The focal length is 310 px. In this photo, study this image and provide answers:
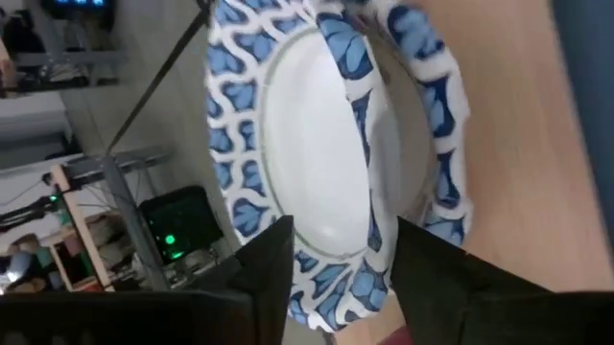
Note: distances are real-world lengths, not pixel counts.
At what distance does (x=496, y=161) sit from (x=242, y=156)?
159 millimetres

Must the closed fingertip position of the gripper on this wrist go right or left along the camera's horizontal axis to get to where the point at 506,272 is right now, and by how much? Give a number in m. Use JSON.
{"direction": "right", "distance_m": 0.032}

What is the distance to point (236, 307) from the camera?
48 millimetres

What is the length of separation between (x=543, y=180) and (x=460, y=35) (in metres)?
0.076

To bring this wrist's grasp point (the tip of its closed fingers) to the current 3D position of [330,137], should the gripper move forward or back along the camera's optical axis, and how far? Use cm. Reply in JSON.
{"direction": "forward", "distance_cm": 8.2}

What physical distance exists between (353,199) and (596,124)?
0.126 metres

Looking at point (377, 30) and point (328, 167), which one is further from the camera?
point (328, 167)

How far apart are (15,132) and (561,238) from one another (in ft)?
12.347

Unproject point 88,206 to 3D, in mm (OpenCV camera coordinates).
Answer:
(-1433, 201, 1993)

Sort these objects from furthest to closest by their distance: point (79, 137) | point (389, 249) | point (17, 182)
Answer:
point (79, 137)
point (17, 182)
point (389, 249)

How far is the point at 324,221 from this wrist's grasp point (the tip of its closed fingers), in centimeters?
9.7

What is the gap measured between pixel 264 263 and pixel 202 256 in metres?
1.962

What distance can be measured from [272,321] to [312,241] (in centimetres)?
13.6

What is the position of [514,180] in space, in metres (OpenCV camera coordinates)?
(0.096, 0.002, 0.145)

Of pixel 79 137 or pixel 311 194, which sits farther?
pixel 79 137

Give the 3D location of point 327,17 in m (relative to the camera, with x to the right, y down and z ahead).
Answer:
(0.005, -0.048, 0.093)

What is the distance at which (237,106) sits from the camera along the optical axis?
216mm

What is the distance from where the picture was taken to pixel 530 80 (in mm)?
130

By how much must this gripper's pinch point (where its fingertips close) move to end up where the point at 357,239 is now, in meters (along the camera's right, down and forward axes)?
(0.018, 0.019, 0.078)

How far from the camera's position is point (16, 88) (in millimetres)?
2015

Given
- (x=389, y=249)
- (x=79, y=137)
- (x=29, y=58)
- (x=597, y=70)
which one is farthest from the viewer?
(x=79, y=137)

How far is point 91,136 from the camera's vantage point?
2838 millimetres

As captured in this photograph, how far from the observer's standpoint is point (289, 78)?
0.653ft

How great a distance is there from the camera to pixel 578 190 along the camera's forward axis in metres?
0.129

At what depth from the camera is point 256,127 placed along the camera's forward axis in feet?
0.736

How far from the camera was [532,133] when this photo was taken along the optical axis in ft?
0.441

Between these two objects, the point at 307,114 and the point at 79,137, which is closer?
the point at 307,114
